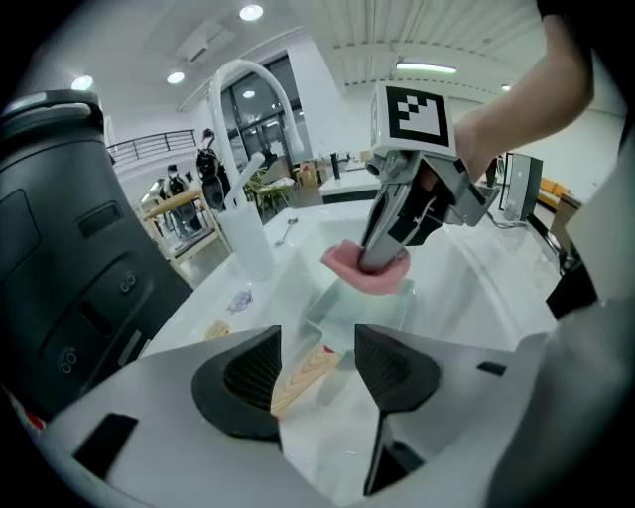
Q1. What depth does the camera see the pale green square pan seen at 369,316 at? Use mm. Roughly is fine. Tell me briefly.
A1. Estimated at 287 mm.

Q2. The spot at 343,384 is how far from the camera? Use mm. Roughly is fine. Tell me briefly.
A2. Depth: 198 mm.

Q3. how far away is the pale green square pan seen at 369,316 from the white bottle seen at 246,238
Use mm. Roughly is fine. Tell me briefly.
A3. Estimated: 270 mm.

